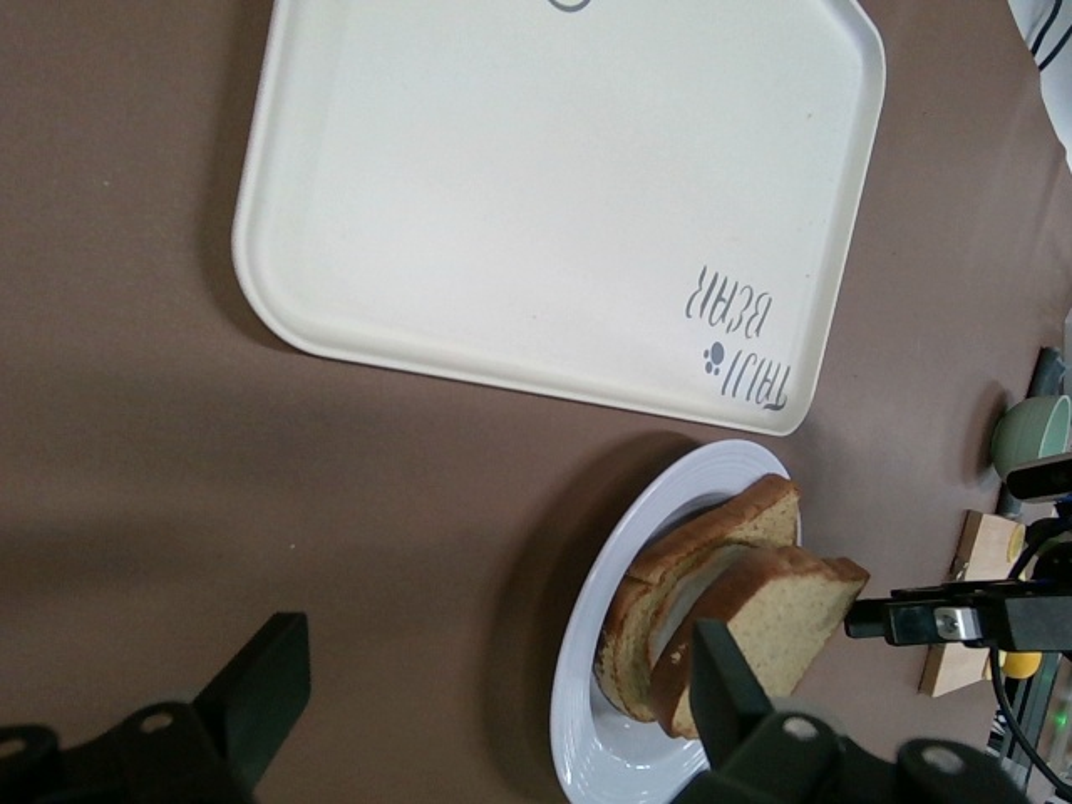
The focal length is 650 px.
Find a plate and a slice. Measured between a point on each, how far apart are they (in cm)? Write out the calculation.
Plate: pixel (612, 757), depth ≈ 33.6 cm
Slice: pixel (757, 518), depth ≈ 35.5 cm
Gap across the image ≈ 14.7 cm
Depth gap = 35.5 − 33.6 = 1.9 cm
Total distance = √(gap across the image² + depth gap²) = √(14.7² + 1.9²) = 14.8 cm
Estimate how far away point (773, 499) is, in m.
0.358
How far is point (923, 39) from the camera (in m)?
0.479
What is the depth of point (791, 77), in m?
0.372
